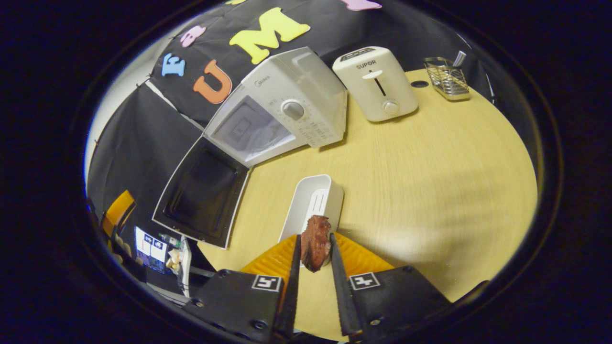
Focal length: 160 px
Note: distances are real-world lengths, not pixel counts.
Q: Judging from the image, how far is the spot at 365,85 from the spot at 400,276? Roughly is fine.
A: ~30 centimetres
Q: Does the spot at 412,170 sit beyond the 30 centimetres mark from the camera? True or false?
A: false
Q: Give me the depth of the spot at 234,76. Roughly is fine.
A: ~60 centimetres
